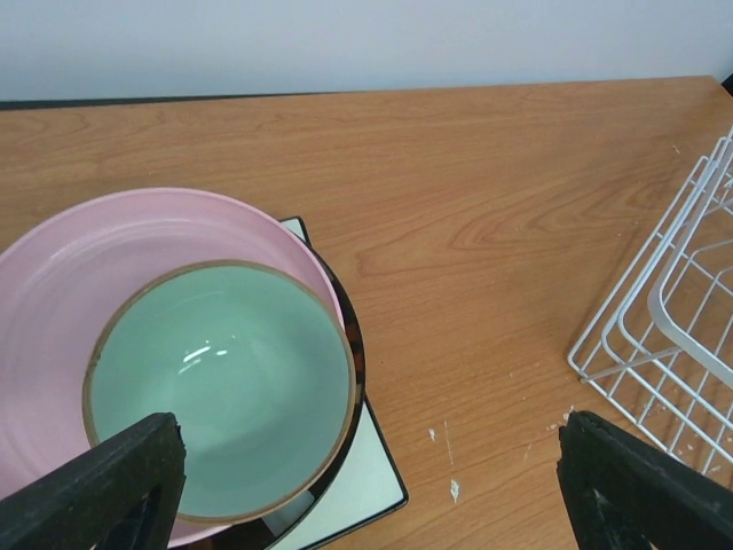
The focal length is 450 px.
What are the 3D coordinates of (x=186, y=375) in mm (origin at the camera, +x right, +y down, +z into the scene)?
(-91, 51, 231)

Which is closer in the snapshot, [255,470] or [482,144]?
[255,470]

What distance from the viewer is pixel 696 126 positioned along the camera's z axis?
611 mm

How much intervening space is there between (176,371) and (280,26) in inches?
12.65

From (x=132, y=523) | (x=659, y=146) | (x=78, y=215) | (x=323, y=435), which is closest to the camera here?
(x=132, y=523)

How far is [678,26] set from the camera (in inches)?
22.48

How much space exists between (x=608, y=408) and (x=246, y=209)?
0.323 metres

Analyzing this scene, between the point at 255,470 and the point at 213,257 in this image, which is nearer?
the point at 255,470

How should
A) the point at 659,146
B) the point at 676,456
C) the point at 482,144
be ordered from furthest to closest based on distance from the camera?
the point at 659,146
the point at 482,144
the point at 676,456

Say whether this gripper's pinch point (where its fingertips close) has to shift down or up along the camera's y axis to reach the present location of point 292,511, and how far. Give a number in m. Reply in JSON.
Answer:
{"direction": "down", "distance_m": 0.088}

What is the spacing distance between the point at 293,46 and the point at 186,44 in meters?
0.096

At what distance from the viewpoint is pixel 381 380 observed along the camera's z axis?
1.072 ft

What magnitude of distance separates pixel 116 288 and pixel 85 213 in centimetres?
4.7

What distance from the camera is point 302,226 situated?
0.344 meters

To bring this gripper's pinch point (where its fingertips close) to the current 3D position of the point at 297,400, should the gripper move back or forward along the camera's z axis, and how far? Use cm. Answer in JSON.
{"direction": "forward", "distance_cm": 14.0}

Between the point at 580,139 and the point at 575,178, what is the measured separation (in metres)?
0.070

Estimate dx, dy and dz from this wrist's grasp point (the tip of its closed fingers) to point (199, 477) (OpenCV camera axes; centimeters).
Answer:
(-7.8, 6.0, 11.5)

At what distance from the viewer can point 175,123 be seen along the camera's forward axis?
394mm

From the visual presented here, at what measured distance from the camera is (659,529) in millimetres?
63

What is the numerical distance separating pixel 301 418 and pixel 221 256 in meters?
0.124

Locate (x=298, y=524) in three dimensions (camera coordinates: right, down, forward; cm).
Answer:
(-3.3, 12.8, 23.1)

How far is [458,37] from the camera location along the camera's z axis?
0.473m

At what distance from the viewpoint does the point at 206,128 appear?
0.399m

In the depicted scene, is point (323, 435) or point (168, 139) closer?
point (323, 435)

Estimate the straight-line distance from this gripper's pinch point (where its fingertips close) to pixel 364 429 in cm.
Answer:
20.1

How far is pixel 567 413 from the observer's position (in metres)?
0.351

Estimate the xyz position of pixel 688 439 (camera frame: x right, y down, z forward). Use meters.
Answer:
(0.270, 0.135, 0.367)
